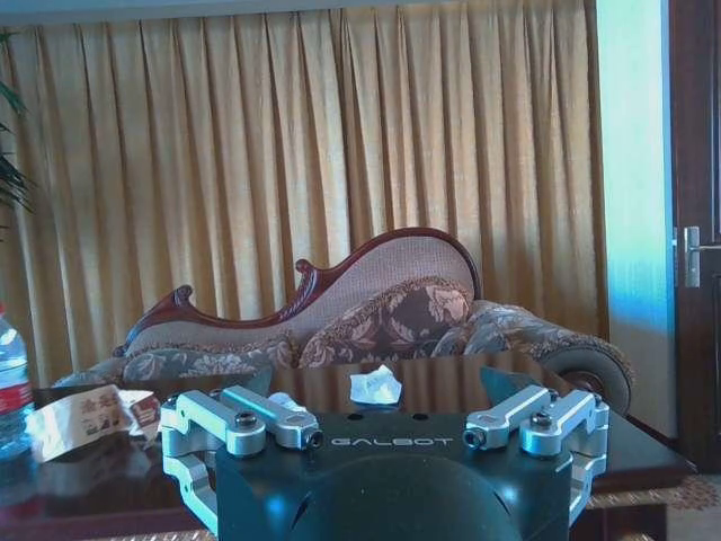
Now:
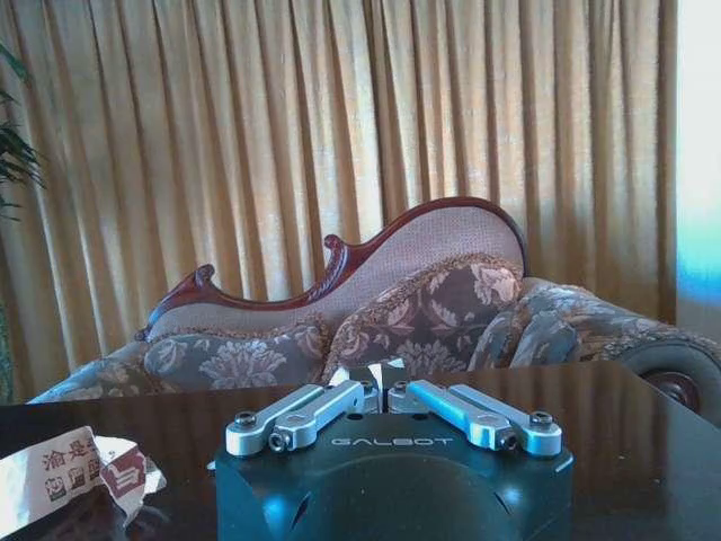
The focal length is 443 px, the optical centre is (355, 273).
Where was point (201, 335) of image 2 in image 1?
[178, 349]
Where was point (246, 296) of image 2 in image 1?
[220, 316]
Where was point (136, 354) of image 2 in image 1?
[116, 367]
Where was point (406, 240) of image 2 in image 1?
[369, 265]
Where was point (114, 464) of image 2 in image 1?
[137, 405]
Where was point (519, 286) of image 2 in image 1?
[468, 306]
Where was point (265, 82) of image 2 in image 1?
[244, 121]
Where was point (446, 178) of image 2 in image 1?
[408, 211]
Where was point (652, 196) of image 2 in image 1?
[589, 231]
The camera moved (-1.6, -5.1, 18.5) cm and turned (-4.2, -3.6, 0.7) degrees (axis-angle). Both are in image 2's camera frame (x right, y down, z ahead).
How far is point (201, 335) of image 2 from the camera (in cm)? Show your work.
Match in image 1: (178, 349)
Lens distortion: small
Without the rotation = (178, 349) rotated by (4.2, 3.6, -0.7) degrees = (212, 317)
Parallax in y = 317 - 335 = -18 px
Pixels from centre = 317 - 273 = 44 px
Depth = (focal length · move down - pixels from centre · move ahead) / parallax = (443 · (-5.1) - 44 · 18.5) / (-18) = (-2259.3 - 814) / (-18) = -3073.3 / (-18) = 170.7 cm
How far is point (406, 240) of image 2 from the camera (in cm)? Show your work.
Match in image 1: (369, 265)
Lens distortion: small
Without the rotation = (369, 265) rotated by (4.2, 3.6, -0.7) degrees = (397, 232)
Parallax in x = 397 - 406 = -9 px, too small to triangulate
Depth by eye ≈ 183.1 cm
